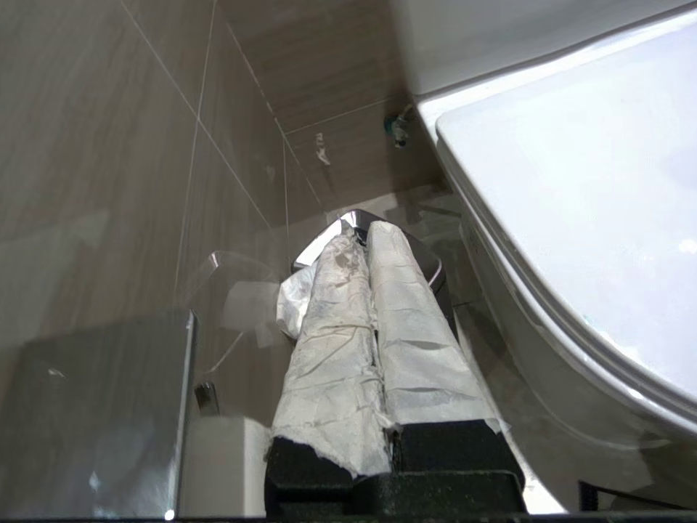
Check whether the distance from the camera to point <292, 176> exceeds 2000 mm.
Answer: no
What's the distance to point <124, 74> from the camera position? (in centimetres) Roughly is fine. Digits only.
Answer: 43
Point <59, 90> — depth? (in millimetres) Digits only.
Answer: 331
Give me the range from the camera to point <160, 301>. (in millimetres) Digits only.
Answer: 392
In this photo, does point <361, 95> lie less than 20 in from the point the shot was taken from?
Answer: no
